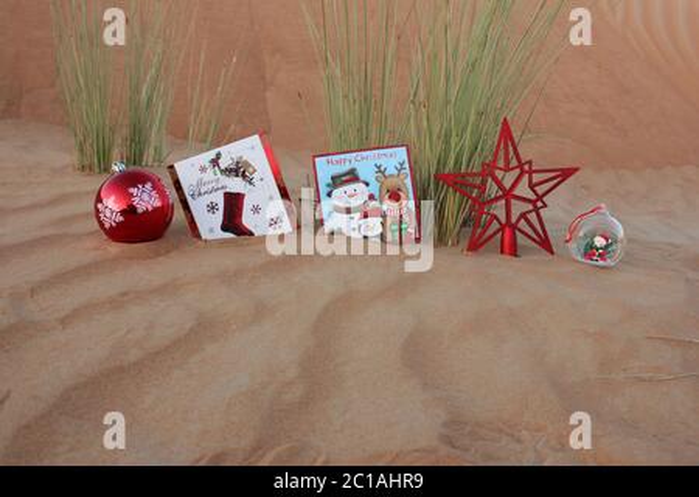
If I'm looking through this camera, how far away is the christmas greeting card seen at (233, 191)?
1.60 meters.
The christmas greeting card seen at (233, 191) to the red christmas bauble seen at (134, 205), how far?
0.15 meters.
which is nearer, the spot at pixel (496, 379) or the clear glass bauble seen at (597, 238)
The spot at pixel (496, 379).
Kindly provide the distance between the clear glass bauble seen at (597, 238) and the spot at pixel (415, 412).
0.47 meters.
